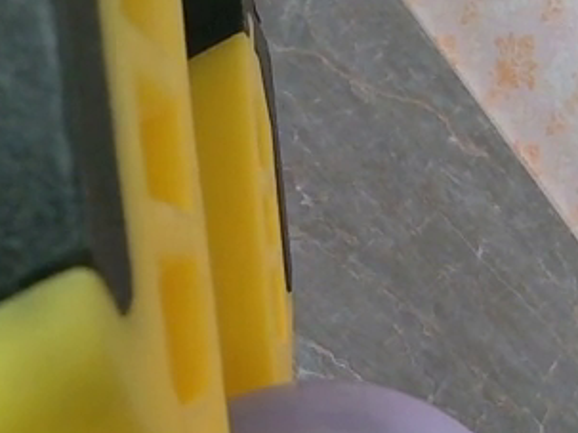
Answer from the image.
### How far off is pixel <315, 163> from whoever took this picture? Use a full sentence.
The estimated depth of pixel <315, 163> from the camera is 56.3 cm.

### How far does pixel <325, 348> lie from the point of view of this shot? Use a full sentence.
The range from the camera to pixel <325, 348> is 46.1 cm.

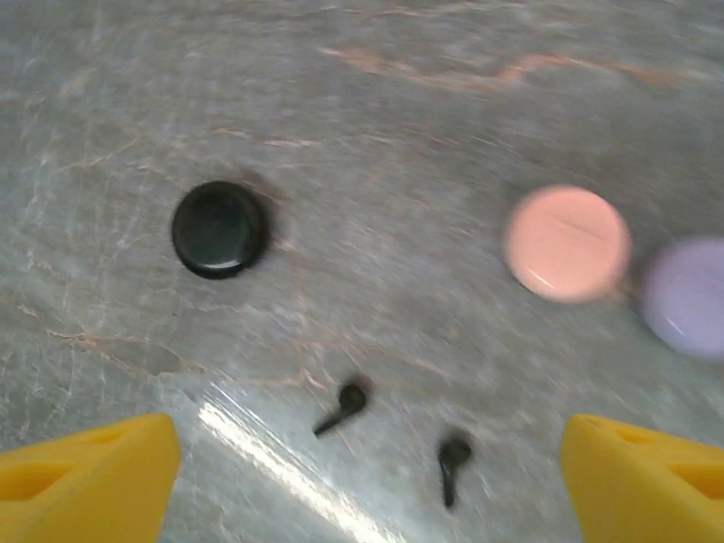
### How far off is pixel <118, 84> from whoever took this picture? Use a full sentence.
The estimated depth of pixel <118, 84> from the camera is 24.5 cm.

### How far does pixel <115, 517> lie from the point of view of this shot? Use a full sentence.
The range from the camera to pixel <115, 517> is 7.3 cm.

